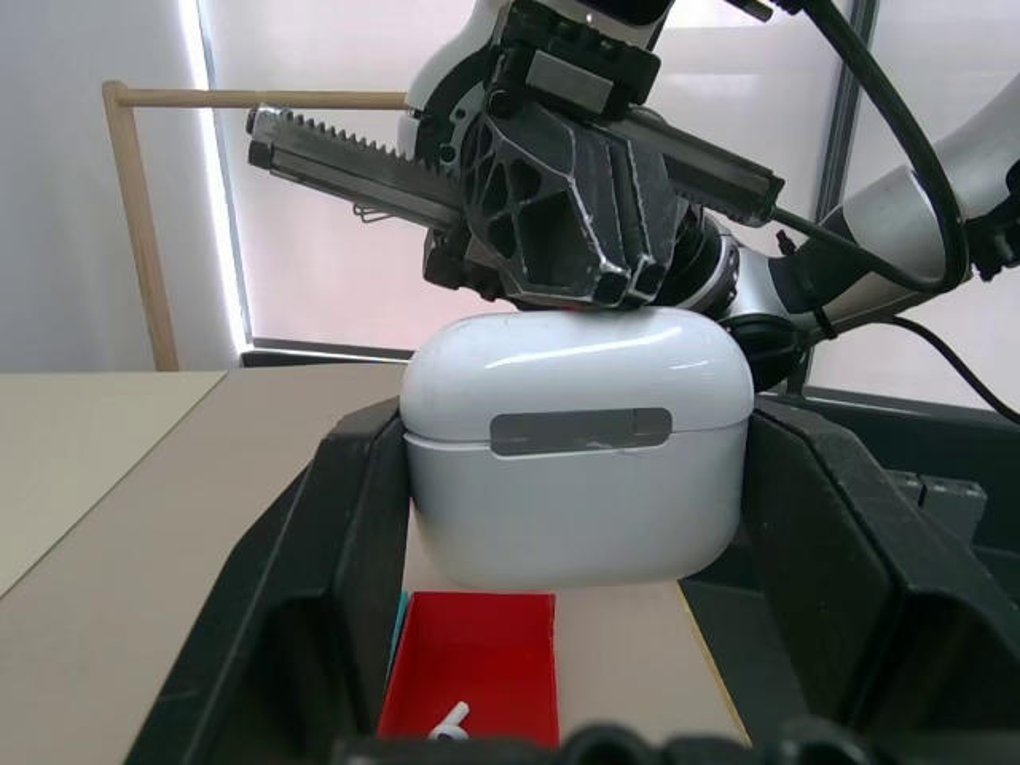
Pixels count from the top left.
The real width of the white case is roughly 5 centimetres.
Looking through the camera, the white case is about 9 centimetres away.
